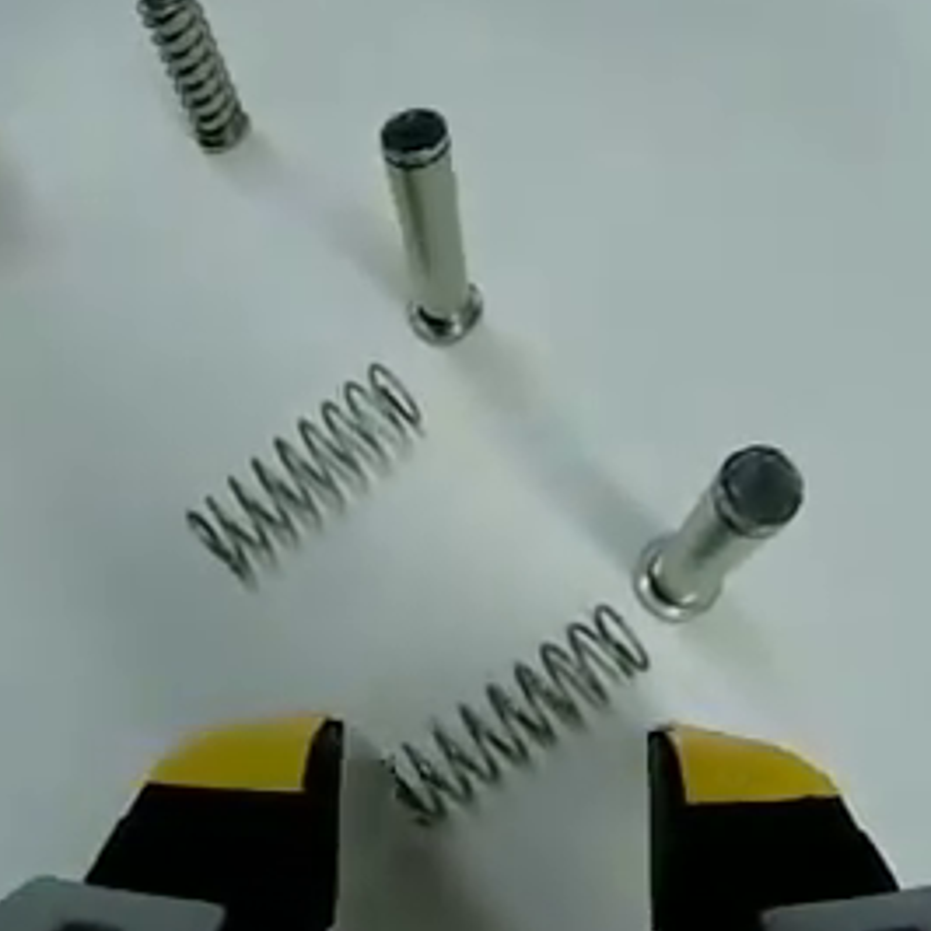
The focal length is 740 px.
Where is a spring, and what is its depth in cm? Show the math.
Pixel: (355, 439)
Opposite edges: (213, 555), (405, 387)
Apparent size = sqrt((405 - 213)^2 + (555 - 387)^2) = 255 px
True size: about 5.6 cm
Distance = focal length * true size / apparent size = 740 * 5.6 / 255 = 16.3 cm
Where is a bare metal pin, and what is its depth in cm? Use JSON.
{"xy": [418, 141], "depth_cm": 11.7}
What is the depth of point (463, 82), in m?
0.205
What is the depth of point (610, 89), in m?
0.200
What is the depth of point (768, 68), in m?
0.203
